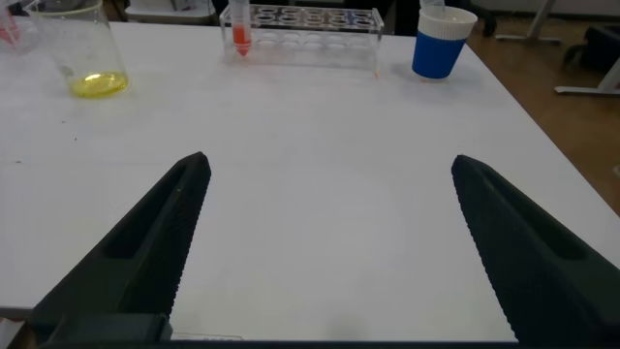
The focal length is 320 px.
Input: How far does point (322,83) lie from the point of view of this shot? Roughly is fine.
Output: Approx. 47 centimeters.
Input: Check the photo: how much farther is point (315,68) than point (322,218)? Roughly is fine.
Output: Approx. 22 centimeters.
Input: Give the depth of point (617,66) relative to the camera. Roughly is fine.
Output: Approx. 186 centimeters.
